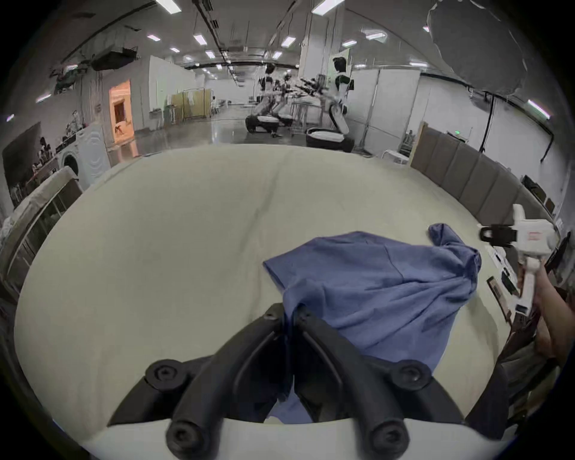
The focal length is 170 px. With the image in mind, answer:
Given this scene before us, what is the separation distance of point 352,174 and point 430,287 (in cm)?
53.9

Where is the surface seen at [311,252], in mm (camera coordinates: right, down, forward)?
(39, 36, 278)

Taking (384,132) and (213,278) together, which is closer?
(213,278)

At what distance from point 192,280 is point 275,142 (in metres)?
2.97

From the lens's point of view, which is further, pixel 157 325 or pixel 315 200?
pixel 315 200

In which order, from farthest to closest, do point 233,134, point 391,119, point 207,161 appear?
1. point 233,134
2. point 391,119
3. point 207,161

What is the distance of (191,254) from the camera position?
257 mm

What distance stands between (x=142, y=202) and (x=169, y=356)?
0.41 m

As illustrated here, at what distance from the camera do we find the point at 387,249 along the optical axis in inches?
11.17

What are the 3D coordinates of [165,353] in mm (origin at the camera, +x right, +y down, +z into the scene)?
(-152, 153, 137)

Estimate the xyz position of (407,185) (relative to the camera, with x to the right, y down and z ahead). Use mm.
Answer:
(565, -215, 662)

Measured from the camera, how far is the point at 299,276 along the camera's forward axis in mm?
239

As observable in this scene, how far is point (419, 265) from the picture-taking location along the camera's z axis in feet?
0.86

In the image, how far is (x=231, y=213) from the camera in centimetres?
34.7

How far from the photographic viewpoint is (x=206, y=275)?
0.23 metres

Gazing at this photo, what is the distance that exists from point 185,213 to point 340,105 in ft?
8.30

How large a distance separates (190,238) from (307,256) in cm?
21.4

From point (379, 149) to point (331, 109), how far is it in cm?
118.4

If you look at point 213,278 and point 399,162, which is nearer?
point 213,278

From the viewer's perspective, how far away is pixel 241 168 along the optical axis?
53.6 cm

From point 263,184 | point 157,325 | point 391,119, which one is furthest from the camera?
point 391,119

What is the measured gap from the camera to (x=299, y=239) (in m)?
0.31

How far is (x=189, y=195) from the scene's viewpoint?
390mm
